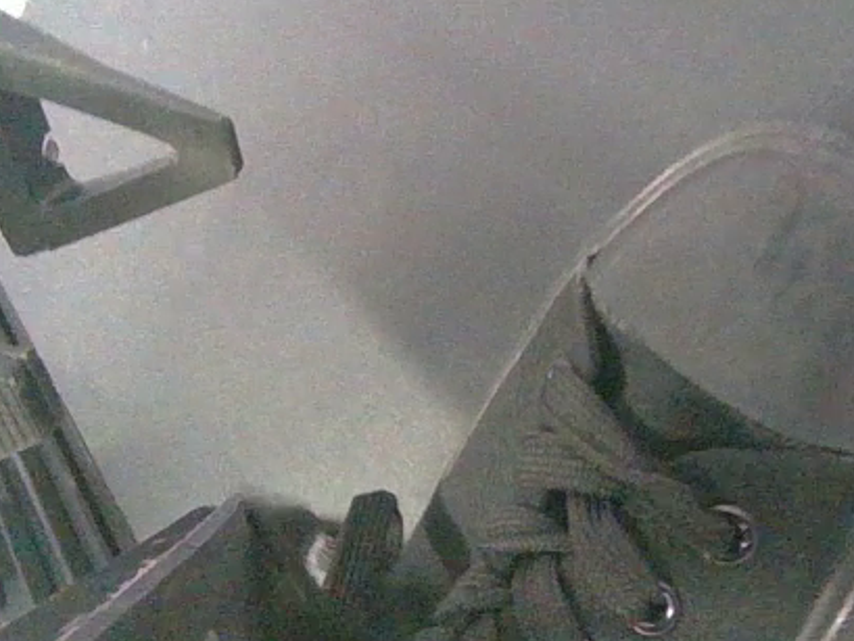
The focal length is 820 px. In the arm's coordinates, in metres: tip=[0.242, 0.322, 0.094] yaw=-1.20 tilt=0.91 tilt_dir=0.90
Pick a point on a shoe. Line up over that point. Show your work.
Shoe: pixel (633, 566)
Going straight down, the gripper lands at: (701, 537)
Gap right in the picture ≈ -0.012 m
Gap up in the picture ≈ -0.005 m
Picture right, in the arm's axes = (cos(yaw), sin(yaw)) = (cos(-1.20), sin(-1.20)) = (0.362, -0.932)
Picture up, in the arm's axes = (-sin(yaw), cos(yaw)) = (0.932, 0.362)
Move = gap right * picture right + gap up * picture up = -0.012 * (0.362, -0.932) + (-0.005) * (0.932, 0.362) = (-0.009, 0.009) m
New position = tip + move = (0.242, 0.322) + (-0.009, 0.009) = (0.233, 0.331) m
Length of the move = sqrt((-0.009)^2 + 0.009^2) = 0.013 m
Lined up before moving (within 0.02 m)? 0.013 < 0.02, so yes
